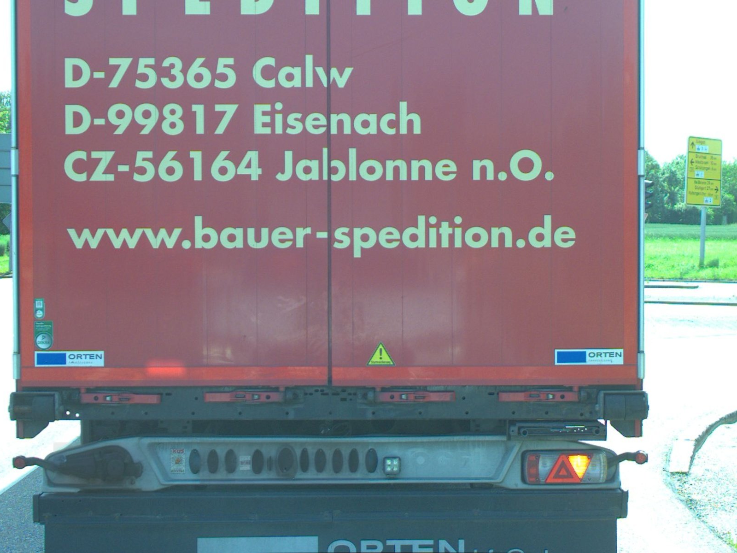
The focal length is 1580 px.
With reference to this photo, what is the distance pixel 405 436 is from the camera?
8497 millimetres

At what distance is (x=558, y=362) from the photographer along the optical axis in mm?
6614

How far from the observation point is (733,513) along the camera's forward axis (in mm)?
9384

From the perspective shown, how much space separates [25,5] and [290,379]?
1815 mm

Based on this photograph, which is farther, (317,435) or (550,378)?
(317,435)

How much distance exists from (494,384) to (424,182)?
875mm

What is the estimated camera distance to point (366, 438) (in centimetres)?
853

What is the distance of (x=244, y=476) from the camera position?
6612 mm

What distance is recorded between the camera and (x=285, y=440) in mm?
8492

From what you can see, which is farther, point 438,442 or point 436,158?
point 438,442

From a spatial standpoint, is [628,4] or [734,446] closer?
[628,4]

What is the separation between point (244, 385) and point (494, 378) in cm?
99

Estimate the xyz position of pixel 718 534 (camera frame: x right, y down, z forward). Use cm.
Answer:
(190, 139, 856)

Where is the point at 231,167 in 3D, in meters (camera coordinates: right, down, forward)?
(-0.56, -0.44, 6.42)

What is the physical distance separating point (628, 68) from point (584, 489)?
171 centimetres

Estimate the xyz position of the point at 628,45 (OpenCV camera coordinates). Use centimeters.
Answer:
(102, -90, 616)

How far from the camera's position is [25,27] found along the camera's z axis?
6.31 m

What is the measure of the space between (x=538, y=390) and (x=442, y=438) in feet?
7.40

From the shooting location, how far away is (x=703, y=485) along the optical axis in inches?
407

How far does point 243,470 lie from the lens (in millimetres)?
6541

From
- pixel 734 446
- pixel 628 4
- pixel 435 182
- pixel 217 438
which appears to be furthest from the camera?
pixel 734 446

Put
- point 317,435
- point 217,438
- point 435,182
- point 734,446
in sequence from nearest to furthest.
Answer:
1. point 435,182
2. point 217,438
3. point 317,435
4. point 734,446

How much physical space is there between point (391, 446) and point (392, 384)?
2.17 m
